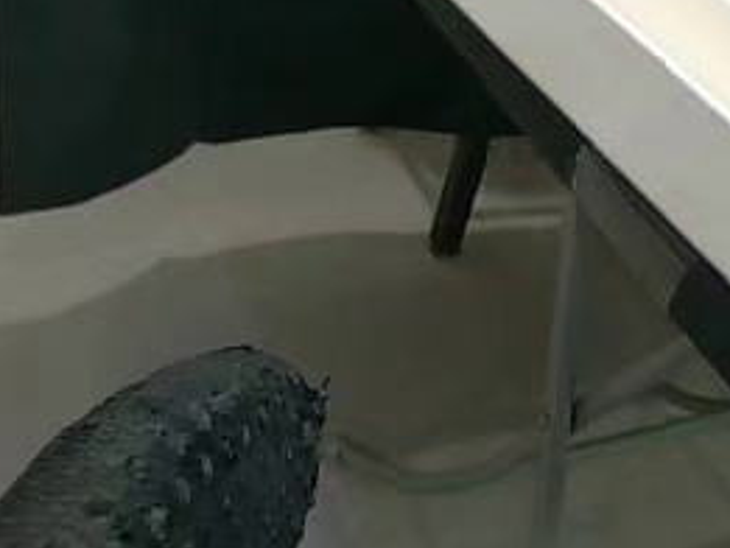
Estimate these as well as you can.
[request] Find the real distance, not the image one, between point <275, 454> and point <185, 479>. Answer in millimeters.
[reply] 16 mm.
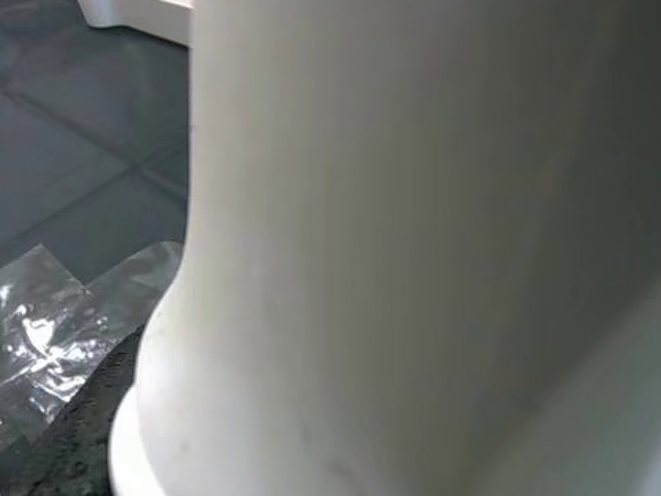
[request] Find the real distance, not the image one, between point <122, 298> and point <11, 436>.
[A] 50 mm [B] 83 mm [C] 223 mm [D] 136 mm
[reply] B
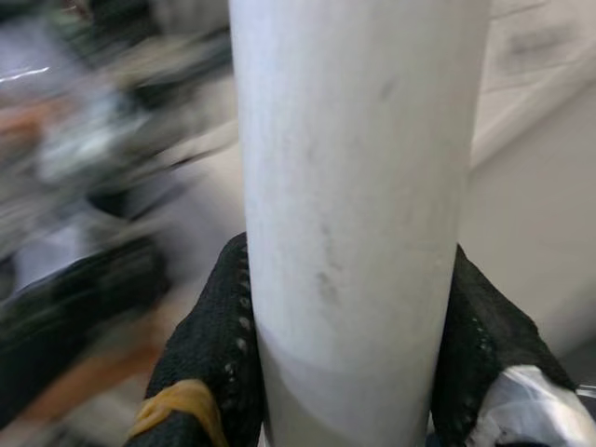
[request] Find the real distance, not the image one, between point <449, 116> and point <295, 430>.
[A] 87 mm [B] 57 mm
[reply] B
